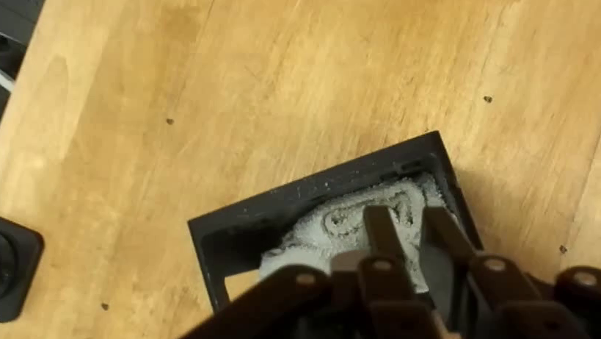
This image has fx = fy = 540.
sensor-to-spot at pixel <108, 229> distance ... 43.7cm
viewer distance to the spot at pixel <266, 280> ... 12.1cm
camera range to the spot at pixel <388, 266> ... 12.7cm
which farther the spot at pixel <144, 161> vs the spot at pixel <512, 154> ... the spot at pixel <144, 161>
